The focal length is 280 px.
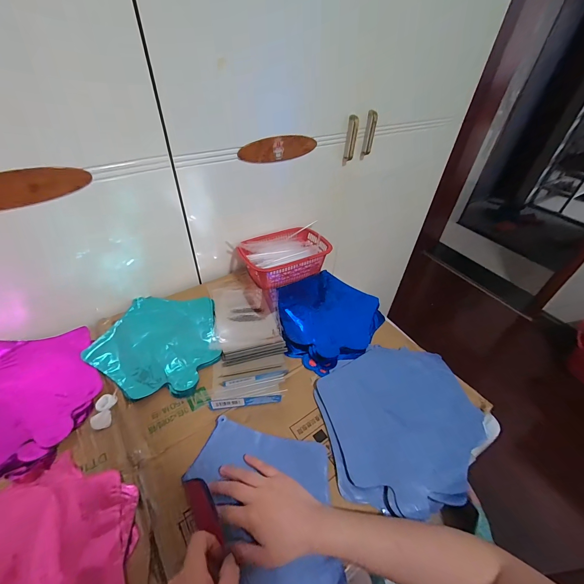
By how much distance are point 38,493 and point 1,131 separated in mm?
571

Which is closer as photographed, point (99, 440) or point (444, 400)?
point (99, 440)

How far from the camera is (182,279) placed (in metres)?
0.692

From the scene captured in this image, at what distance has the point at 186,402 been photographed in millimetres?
467

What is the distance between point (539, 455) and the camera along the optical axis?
1463 millimetres

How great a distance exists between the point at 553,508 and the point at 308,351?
1836 millimetres

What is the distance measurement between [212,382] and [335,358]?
0.741ft

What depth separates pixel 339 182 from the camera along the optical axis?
843 millimetres

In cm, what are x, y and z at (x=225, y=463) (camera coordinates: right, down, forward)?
(-9.5, 24.4, 40.2)

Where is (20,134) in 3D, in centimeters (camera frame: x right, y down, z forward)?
(-48.1, -27.9, 50.2)

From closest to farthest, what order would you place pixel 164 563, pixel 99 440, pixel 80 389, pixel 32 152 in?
pixel 164 563
pixel 99 440
pixel 80 389
pixel 32 152

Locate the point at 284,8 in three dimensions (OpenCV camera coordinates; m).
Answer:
(-0.015, -0.538, 0.537)

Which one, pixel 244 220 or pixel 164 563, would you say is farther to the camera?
pixel 244 220

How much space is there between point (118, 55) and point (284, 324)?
648mm

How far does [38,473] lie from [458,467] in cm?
61.6

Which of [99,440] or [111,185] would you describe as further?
[111,185]

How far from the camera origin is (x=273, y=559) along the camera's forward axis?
0.313 metres

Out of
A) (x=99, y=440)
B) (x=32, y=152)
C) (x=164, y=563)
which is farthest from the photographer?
(x=32, y=152)

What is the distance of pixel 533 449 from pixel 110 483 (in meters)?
1.993

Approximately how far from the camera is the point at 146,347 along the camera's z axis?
0.536 m

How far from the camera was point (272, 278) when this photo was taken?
66.0 centimetres

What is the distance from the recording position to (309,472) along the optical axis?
40.2 cm

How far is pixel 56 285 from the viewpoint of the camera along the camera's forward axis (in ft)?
1.755
